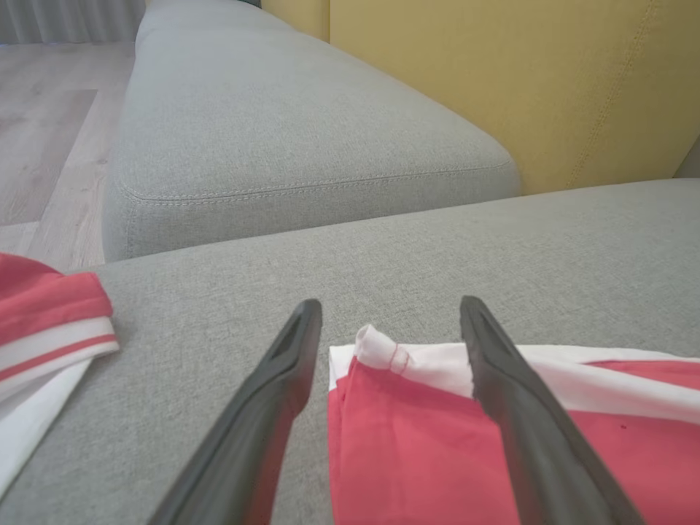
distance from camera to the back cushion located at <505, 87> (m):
0.58
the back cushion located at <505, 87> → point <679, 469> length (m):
0.61
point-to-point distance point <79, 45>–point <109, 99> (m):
1.46
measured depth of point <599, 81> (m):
0.45
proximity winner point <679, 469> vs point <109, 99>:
point <679, 469>
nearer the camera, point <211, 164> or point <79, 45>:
point <211, 164>
